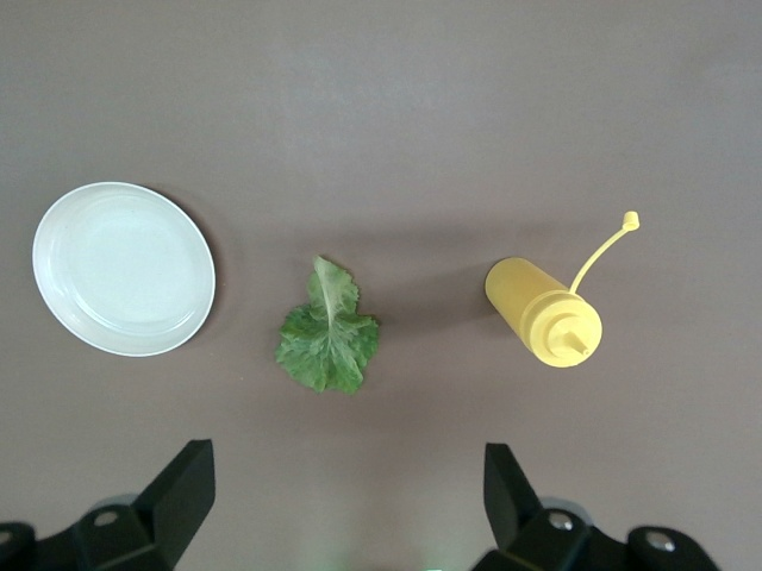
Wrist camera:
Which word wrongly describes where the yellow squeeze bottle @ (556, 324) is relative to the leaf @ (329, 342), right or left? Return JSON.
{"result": "left"}
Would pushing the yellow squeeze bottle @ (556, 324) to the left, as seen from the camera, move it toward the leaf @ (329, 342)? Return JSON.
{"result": "yes"}
